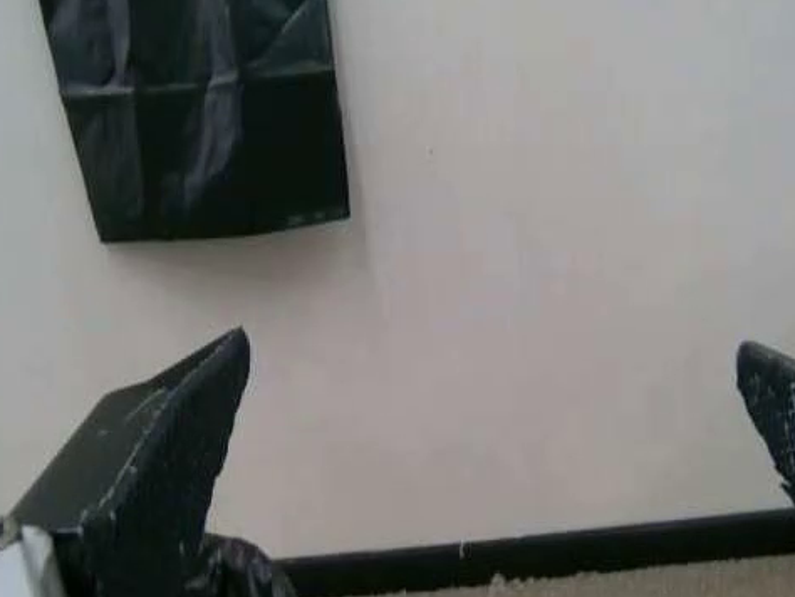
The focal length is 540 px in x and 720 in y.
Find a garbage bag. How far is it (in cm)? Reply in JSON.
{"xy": [192, 42], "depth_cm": 53.5}
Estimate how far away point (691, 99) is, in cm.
56.6
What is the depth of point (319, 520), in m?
0.74
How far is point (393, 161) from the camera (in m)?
0.60
